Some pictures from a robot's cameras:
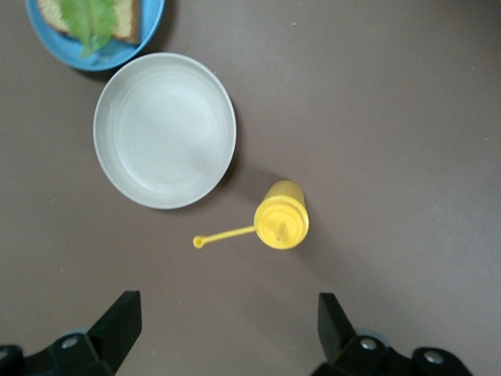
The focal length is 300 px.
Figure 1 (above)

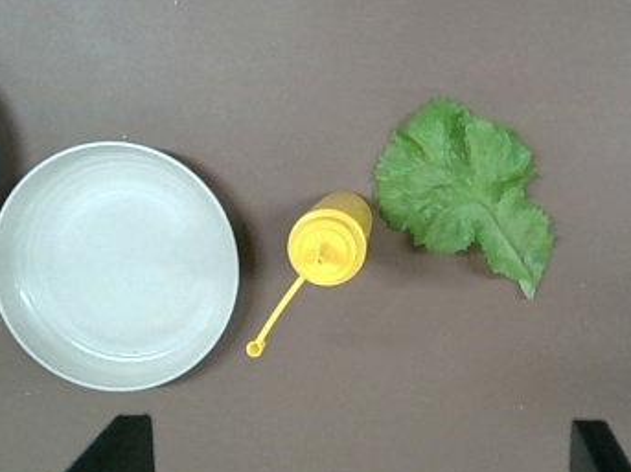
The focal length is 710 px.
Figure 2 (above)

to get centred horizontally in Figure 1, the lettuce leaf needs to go right.
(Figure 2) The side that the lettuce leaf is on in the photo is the right.
